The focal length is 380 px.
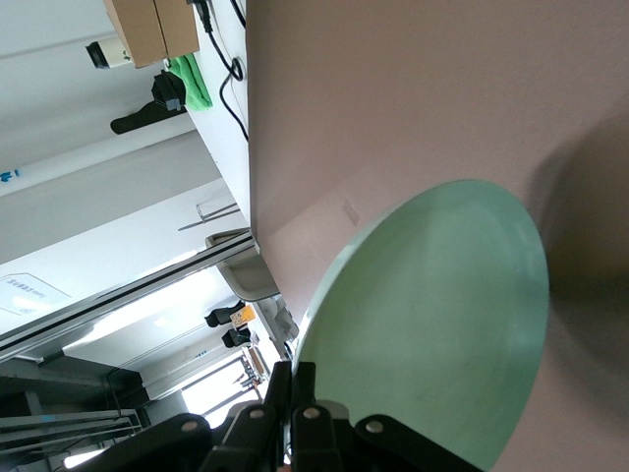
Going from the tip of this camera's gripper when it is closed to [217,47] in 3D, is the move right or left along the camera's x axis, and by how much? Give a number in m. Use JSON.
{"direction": "left", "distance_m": 0.147}

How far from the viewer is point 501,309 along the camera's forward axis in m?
0.194

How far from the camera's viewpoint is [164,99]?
2.911ft

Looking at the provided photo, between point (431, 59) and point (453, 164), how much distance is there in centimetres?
6.8

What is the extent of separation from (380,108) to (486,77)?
0.354 ft

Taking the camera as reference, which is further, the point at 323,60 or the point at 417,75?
the point at 323,60

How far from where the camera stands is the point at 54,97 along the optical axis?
212.9 centimetres

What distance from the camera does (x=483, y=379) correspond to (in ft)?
0.658

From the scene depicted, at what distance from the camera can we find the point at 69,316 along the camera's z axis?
130.6 cm

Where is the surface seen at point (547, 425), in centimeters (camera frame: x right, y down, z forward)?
(17.3, 13.9, 28.4)

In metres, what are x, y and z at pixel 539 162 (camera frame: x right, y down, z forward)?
(0.116, -0.041, 0.198)

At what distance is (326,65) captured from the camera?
1.133 ft

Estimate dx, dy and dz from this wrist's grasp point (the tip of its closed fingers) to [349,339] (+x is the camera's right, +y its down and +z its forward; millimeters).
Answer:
(24, -19, 1)

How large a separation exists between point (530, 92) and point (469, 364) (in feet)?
0.458

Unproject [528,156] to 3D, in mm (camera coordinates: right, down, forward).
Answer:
(113, -45, 203)

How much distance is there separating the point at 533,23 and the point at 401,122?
12.1 centimetres

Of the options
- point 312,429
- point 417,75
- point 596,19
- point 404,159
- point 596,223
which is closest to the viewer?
point 312,429

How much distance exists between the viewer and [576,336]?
8.93 inches

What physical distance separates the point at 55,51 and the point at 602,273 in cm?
252.5

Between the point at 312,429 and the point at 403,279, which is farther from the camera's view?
the point at 403,279

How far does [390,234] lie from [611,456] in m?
0.228

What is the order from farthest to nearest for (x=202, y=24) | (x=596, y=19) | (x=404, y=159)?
(x=202, y=24), (x=404, y=159), (x=596, y=19)

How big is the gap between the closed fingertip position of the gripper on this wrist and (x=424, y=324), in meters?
0.067

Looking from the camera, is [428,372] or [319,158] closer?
[428,372]

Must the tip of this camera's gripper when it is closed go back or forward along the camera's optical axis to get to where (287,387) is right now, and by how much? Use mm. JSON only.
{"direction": "back", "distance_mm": 28}

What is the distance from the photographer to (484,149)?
0.227 metres

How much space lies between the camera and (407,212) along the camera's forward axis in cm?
15.2
